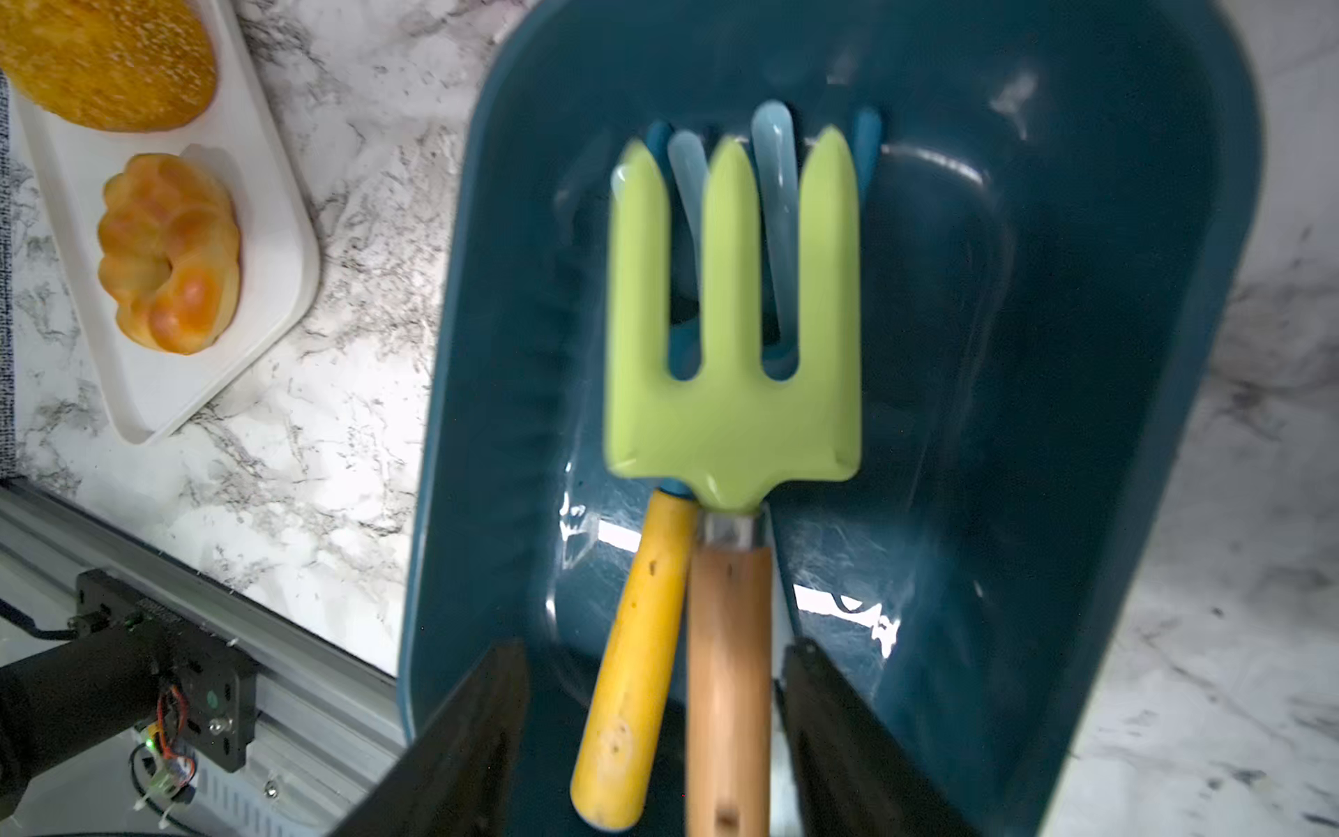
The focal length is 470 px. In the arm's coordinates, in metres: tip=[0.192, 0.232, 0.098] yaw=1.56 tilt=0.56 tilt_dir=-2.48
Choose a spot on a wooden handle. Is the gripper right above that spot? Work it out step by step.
Wooden handle: pixel (732, 577)
Where the gripper would land: (704, 598)
Error right in the picture ≈ 0.007 m
Error up in the picture ≈ 0.006 m
Picture right, in the arm's axes = (cos(yaw), sin(yaw)) = (cos(1.56), sin(1.56)) = (0.011, 1.000)
Picture up, in the arm's axes = (-sin(yaw), cos(yaw)) = (-1.000, 0.011)
Move = error right · picture right + error up · picture up = 0.007 · (0.011, 1.000) + 0.006 · (-1.000, 0.011) = (-0.006, 0.007) m
Target = tip + move = (0.192, 0.232) + (-0.006, 0.007) = (0.186, 0.239) m
Length of the move = √((-0.006)² + 0.007²) = 0.009 m
Lined up (within 0.02 m)? 0.009 < 0.02, so yes
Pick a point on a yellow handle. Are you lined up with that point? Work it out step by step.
Yellow handle: pixel (616, 757)
Where the gripper would land: (704, 598)
Error right in the picture ≈ -0.026 m
Error up in the picture ≈ -0.049 m
Picture right, in the arm's axes = (cos(yaw), sin(yaw)) = (cos(1.56), sin(1.56)) = (0.011, 1.000)
Picture up, in the arm's axes = (-sin(yaw), cos(yaw)) = (-1.000, 0.011)
Move = error right · picture right + error up · picture up = -0.026 · (0.011, 1.000) + (-0.049) · (-1.000, 0.011) = (0.049, -0.027) m
Target = tip + move = (0.192, 0.232) + (0.049, -0.027) = (0.241, 0.205) m
Length of the move = √(0.049² + (-0.027)²) = 0.056 m
Lined up (within 0.02 m)? 0.056 ≥ 0.02, so no
